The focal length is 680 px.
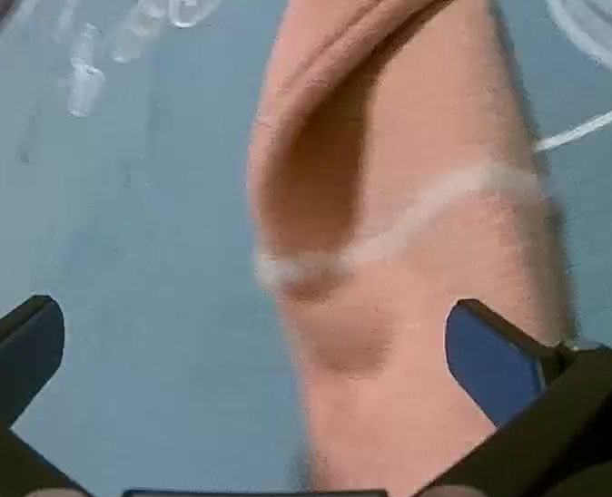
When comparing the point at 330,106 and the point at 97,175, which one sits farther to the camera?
the point at 97,175

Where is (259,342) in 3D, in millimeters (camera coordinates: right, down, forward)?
(-16, 33, 239)

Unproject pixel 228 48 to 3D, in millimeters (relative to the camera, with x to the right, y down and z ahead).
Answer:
(-41, -105, 347)

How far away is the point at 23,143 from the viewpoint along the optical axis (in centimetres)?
56.3

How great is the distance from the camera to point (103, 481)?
0.894 feet

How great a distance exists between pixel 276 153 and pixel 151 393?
130 millimetres

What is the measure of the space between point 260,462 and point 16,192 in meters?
0.39

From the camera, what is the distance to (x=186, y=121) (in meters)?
0.35

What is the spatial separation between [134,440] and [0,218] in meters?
0.34

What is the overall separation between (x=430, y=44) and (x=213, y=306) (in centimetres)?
13.1

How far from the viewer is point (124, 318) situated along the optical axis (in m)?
0.31

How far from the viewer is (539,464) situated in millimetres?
72

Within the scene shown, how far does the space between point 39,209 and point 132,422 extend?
24.2cm

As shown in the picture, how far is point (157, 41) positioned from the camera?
16.65 inches

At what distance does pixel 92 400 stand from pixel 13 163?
337mm

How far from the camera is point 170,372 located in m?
0.27

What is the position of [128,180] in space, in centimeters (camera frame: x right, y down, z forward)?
(-9.8, -3.6, 36.8)

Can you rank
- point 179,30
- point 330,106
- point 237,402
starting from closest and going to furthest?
point 330,106 < point 237,402 < point 179,30

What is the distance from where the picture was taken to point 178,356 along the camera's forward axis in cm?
27.1

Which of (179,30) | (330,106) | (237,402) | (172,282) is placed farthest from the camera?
(179,30)

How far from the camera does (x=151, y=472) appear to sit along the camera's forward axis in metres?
0.25

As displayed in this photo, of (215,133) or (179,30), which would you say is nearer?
(215,133)
